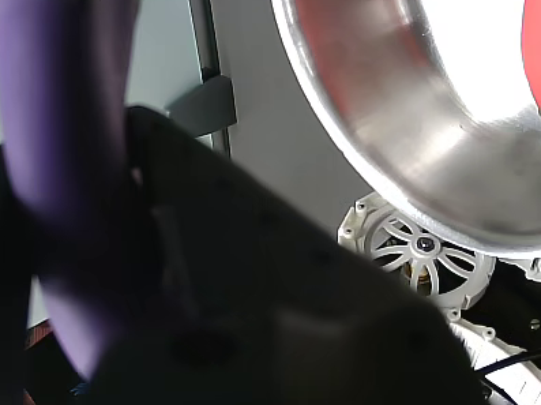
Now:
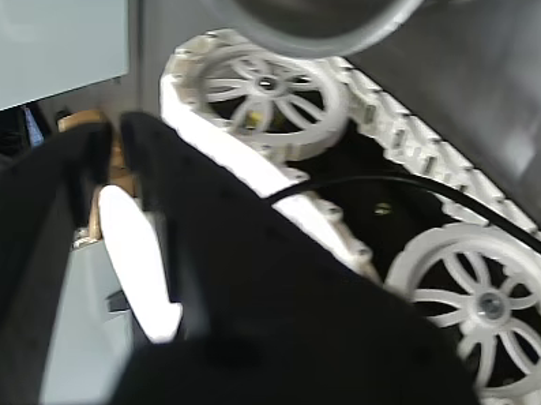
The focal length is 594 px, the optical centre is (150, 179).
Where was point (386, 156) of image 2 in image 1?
[522, 277]
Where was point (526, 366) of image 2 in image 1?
out of view
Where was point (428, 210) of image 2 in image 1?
out of view
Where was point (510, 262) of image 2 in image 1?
out of view
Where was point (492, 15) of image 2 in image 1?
out of view
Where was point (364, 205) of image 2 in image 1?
[517, 326]
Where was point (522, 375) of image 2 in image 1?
out of view
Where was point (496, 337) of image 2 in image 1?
out of view
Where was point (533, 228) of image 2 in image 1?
out of view
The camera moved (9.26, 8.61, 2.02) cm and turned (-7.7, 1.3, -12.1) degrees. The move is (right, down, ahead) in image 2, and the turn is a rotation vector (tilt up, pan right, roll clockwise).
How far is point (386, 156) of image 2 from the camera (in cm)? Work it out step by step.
Match in image 1: (522, 277)
Lens distortion: too large to triangulate
Depth ≈ 32.2 cm
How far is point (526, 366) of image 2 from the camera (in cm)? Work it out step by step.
Match in image 1: out of view, so can't triangulate
Depth ≈ 19.6 cm
